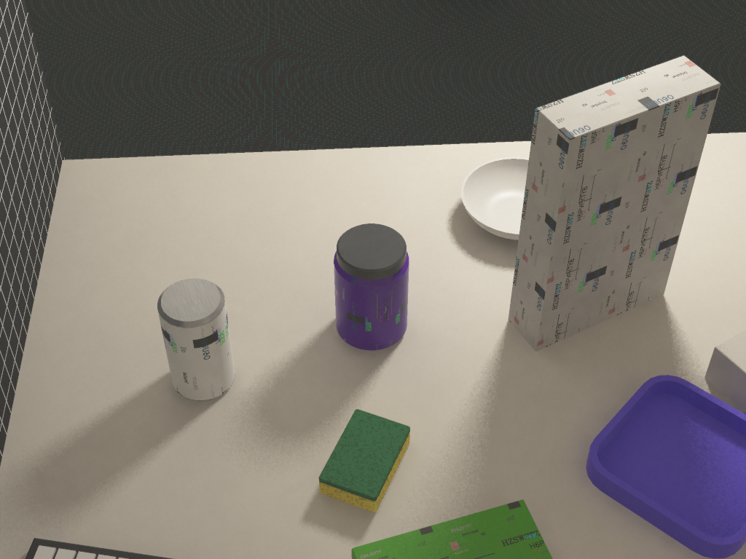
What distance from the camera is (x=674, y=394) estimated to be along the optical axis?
3.800 ft

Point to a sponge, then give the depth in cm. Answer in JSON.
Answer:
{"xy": [364, 460], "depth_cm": 107.4}

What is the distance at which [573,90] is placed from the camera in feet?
9.652

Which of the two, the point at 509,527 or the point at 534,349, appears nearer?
the point at 509,527

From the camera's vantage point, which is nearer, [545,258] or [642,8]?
[545,258]

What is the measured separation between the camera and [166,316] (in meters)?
1.077

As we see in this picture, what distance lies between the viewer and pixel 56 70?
300.4cm

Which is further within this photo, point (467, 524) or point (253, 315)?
point (253, 315)

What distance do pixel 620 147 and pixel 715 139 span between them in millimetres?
476

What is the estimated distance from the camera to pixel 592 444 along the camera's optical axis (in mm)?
1090

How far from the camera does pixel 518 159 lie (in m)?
1.377

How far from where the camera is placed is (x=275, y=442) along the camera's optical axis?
3.679ft

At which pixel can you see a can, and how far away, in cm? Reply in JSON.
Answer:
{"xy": [197, 338], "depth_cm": 108.4}

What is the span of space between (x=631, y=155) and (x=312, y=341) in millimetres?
394

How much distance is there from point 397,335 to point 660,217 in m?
0.302

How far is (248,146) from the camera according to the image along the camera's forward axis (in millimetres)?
2778

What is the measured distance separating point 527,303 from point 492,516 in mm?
251

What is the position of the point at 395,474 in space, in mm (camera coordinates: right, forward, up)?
(23, 1094, -192)

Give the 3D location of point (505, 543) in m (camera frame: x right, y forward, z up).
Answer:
(0.120, 1.013, -0.240)
